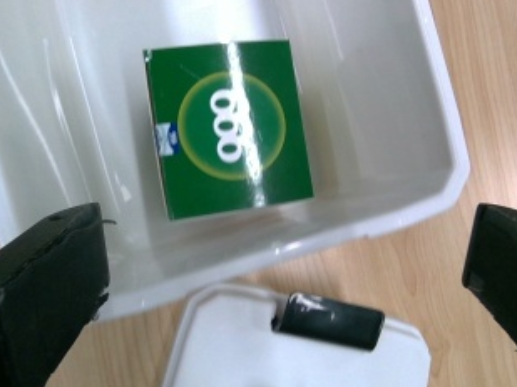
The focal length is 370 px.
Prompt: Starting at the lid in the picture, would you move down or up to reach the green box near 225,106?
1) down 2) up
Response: 2

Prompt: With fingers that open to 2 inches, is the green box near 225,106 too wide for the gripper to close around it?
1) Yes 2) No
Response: 1

